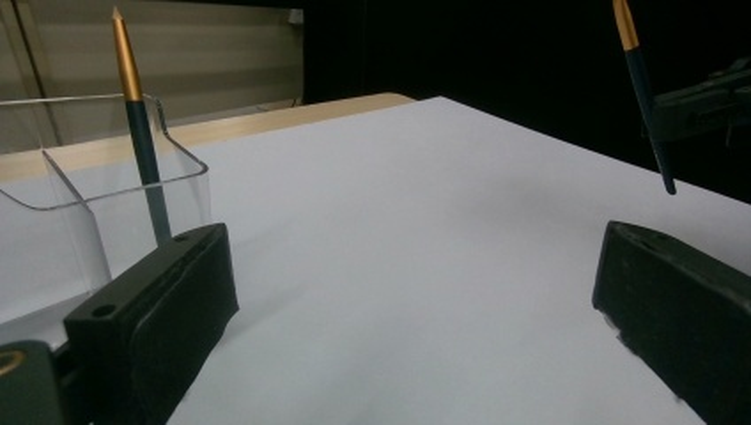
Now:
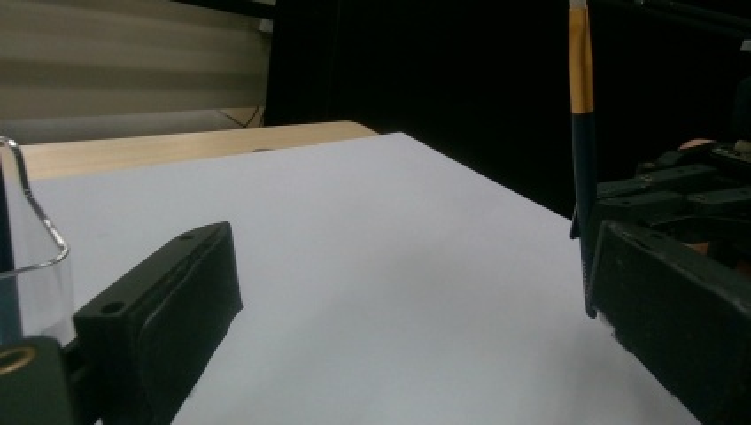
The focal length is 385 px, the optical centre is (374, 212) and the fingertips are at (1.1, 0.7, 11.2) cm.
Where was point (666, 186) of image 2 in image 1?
[723, 85]
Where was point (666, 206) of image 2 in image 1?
[716, 98]
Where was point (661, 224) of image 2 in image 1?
[710, 112]
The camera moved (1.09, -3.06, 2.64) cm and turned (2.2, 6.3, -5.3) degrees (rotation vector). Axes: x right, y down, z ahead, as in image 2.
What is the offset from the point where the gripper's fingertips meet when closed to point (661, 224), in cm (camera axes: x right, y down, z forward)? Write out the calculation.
In image 1: (710, 112)
Lens distortion: small
Without the rotation = (710, 112) rotated by (-2.2, -6.3, 5.3) degrees = (646, 162)
Shift in y = 162 - 224 = -62 px
Pixels from centre = 162 - 212 = -50 px
Depth = (focal length × move down - pixels from centre × move ahead) / shift = (385 × (-3.06) - (-50) × 2.64) / (-62) = (-1178.1 - (-132)) / (-62) = -1046.1 / (-62) = 16.9 cm
Right of the camera = (x - centre x) × depth / focal length = (661 - 374) × 16.9 / 385 = 12.6 cm
Down from the camera = (y - centre y) × depth / focal length = (224 - 212) × 16.9 / 385 = 0.5 cm
From the fingertips = (right, down, depth) - fingertips = (12.6, 0.5, 16.9) - (1.1, 0.7, 11.2) = (11.5, -0.2, 5.7) cm
Between the fingers? no
